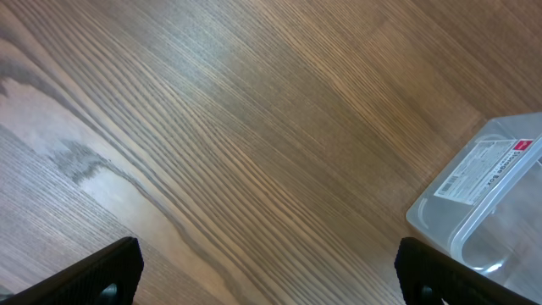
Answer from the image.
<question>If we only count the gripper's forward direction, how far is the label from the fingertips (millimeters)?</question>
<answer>164 millimeters</answer>
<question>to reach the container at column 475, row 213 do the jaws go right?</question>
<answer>yes</answer>
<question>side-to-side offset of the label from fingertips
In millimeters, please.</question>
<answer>right 214 millimeters</answer>
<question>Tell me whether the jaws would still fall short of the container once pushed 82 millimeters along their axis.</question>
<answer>yes</answer>
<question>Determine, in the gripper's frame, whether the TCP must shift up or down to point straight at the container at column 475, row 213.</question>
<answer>down</answer>
